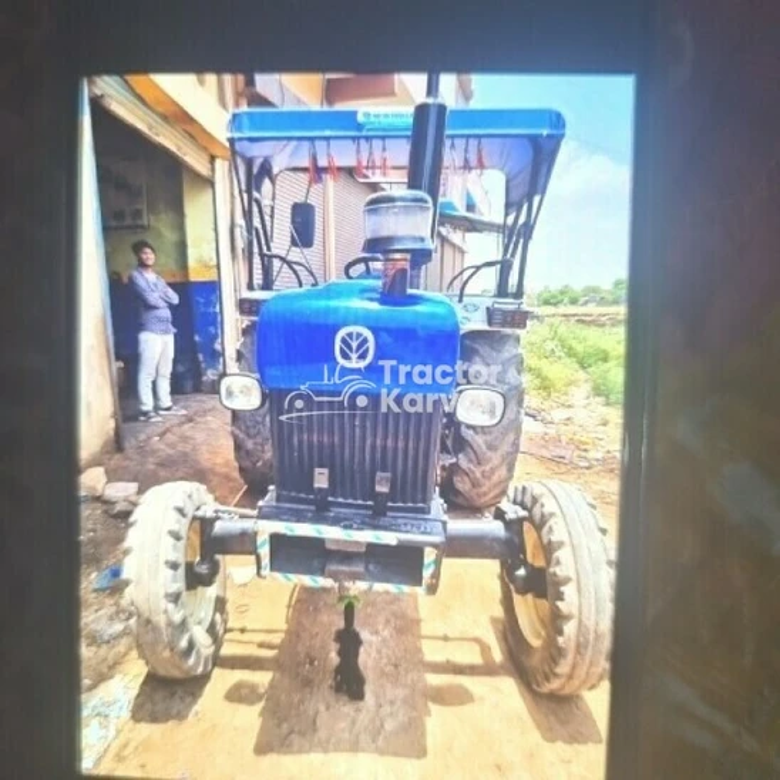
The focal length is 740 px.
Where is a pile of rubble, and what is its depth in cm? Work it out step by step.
Location: (108, 491)
Edge pixels: (81, 477), (134, 506)
Size in the image = √((134 - 81)² + (506 - 477)²) = 60 px
Real size ≈ 28.1 cm
Depth = focal length × real size / size in the image = 740 × 28.1 / 60 = 346.6 cm
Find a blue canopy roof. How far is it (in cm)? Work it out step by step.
Location: (396, 137)
Edge pixels: (228, 131), (558, 145)
Size in the image = √((558 - 228)² + (145 - 131)²) = 330 px
Real size ≈ 152.7 cm
Depth = focal length × real size / size in the image = 740 × 152.7 / 330 = 342.4 cm
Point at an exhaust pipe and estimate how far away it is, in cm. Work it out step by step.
Location: (427, 158)
Edge pixels: (416, 286), (433, 73)
Size in the image = √((433 - 416)² + (286 - 73)²) = 214 px
Real size ≈ 97.1 cm
Depth = focal length × real size / size in the image = 740 × 97.1 / 214 = 335.8 cm
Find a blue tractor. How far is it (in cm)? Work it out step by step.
Location: (385, 412)
Edge pixels: (359, 698), (431, 74)
Size in the image = √((431 - 359)² + (698 - 74)²) = 628 px
Real size ≈ 291.6 cm
Depth = focal length × real size / size in the image = 740 × 291.6 / 628 = 343.6 cm
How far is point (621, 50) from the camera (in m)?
3.318
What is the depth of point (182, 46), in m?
3.418
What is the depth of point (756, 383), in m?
3.245
